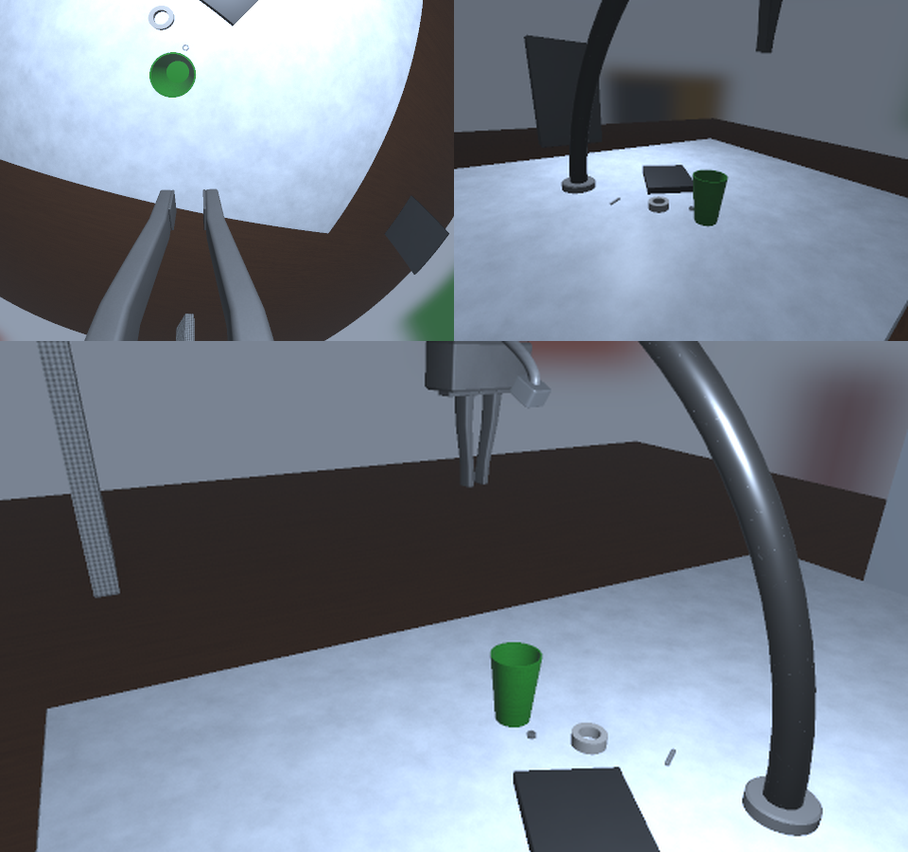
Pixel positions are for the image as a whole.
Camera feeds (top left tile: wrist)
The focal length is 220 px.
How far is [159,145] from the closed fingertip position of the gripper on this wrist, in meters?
0.387

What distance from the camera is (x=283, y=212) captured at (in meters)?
0.647

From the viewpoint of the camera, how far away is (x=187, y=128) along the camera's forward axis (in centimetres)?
48.6

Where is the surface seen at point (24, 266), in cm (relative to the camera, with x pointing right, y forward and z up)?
(-230.1, 153.9, -114.0)

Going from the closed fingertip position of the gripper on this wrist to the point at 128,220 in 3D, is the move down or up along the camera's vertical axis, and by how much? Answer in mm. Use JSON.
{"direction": "down", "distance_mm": 319}

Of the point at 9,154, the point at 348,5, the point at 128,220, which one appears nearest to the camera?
the point at 348,5

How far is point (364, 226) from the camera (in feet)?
5.635

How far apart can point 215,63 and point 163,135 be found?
7.97 inches

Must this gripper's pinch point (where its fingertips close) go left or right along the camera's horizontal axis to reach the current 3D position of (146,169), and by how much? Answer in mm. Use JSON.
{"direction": "left", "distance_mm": 179}

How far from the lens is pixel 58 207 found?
122.2cm

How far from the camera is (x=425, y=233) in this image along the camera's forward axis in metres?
1.381

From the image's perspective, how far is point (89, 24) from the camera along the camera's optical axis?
332 millimetres

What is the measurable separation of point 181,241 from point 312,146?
1.218 m

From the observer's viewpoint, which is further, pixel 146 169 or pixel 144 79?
pixel 146 169

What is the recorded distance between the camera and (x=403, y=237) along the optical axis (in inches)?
63.52

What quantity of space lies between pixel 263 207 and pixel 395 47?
63.5 centimetres

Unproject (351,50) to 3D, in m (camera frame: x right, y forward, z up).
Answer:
(0.325, 0.436, 0.298)

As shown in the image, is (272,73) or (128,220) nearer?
(272,73)

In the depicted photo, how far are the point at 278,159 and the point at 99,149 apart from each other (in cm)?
45.9

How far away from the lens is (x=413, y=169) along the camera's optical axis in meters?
1.495

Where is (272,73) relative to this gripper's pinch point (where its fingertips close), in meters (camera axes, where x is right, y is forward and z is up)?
(0.130, 0.306, 0.236)

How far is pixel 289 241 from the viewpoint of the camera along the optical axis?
1.629 meters

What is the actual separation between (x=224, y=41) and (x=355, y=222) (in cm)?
184.1

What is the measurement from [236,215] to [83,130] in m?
0.479

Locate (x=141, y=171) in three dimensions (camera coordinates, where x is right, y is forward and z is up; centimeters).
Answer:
(-21.7, 52.2, -0.1)

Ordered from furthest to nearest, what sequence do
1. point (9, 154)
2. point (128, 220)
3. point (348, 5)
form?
point (128, 220) → point (9, 154) → point (348, 5)

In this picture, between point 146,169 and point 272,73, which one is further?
point 146,169
